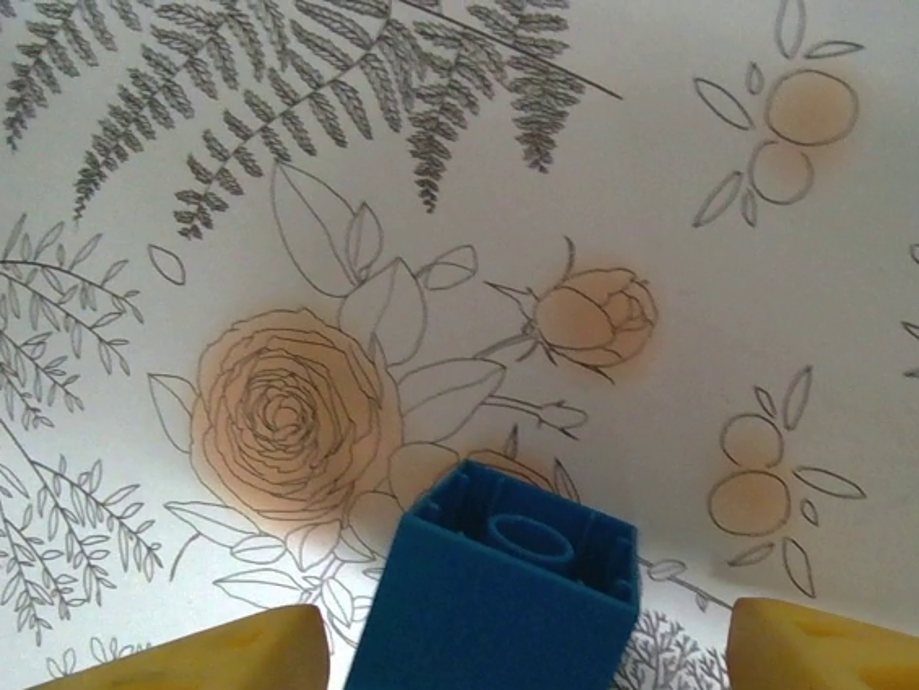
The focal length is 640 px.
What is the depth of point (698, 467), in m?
0.103
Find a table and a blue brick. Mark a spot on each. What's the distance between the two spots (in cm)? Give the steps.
Table: pixel (874, 375), depth ≈ 9.7 cm
Blue brick: pixel (492, 625), depth ≈ 7.8 cm
Gap across the image ≈ 6.6 cm
Depth gap = 9.7 − 7.8 = 1.9 cm
Total distance = √(gap across the image² + depth gap²) = √(6.6² + 1.9²) = 6.9 cm
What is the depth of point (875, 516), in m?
0.099
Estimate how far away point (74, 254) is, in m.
0.118
